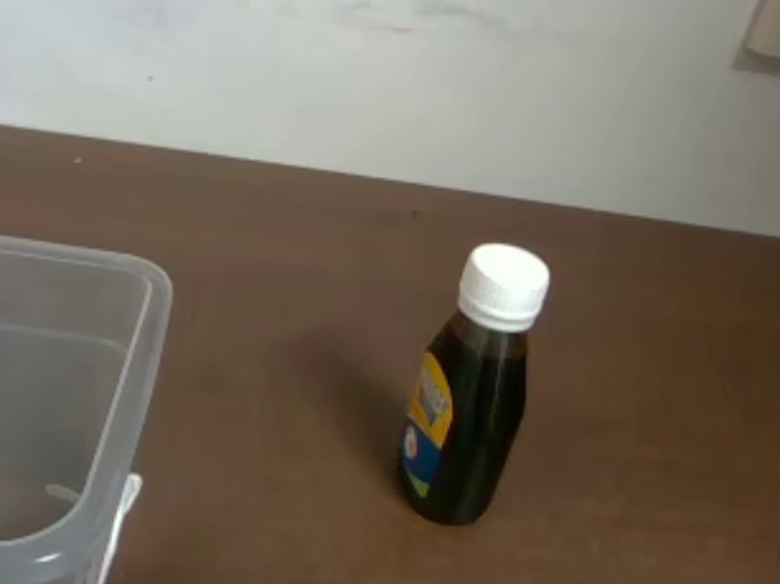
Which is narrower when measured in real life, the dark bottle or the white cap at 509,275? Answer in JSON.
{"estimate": "white cap"}
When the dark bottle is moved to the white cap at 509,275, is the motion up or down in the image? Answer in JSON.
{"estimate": "up"}
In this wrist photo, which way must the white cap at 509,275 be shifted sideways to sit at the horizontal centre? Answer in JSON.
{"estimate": "left"}
